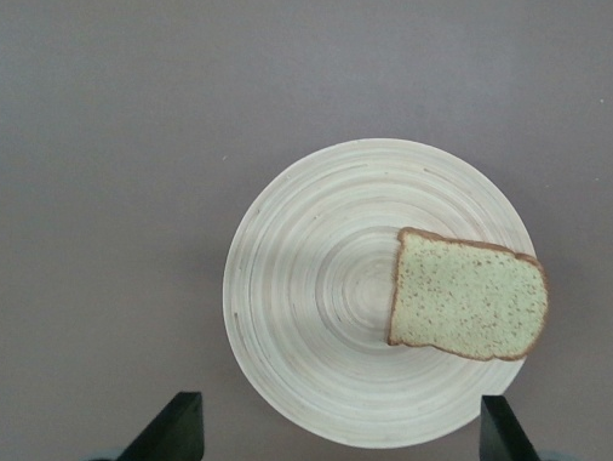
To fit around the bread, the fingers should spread 0.140 m.
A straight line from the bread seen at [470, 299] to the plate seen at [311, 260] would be 0.157 m long.
